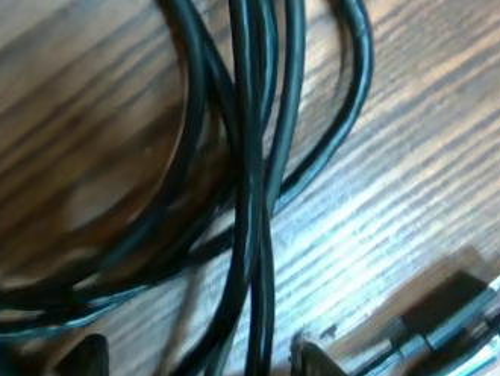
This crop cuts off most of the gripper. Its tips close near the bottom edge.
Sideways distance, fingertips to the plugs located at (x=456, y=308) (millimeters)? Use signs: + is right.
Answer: +72
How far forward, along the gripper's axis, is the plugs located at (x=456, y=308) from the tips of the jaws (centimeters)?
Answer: 4.0
